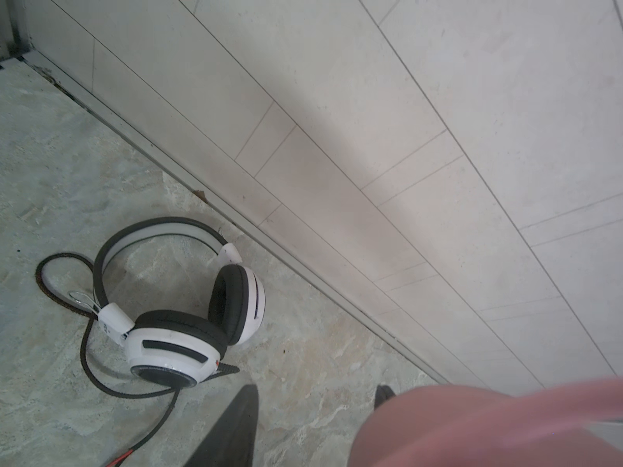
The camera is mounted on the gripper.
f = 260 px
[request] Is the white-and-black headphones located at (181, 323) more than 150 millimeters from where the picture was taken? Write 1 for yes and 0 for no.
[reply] 1
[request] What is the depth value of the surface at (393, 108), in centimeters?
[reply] 29.9 centimeters
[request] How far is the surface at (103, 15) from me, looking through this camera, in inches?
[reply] 12.9 inches
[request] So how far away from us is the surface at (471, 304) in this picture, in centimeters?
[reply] 48.2 centimeters
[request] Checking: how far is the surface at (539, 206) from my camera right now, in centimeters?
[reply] 31.9 centimeters
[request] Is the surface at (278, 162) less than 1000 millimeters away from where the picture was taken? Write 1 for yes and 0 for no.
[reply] 1
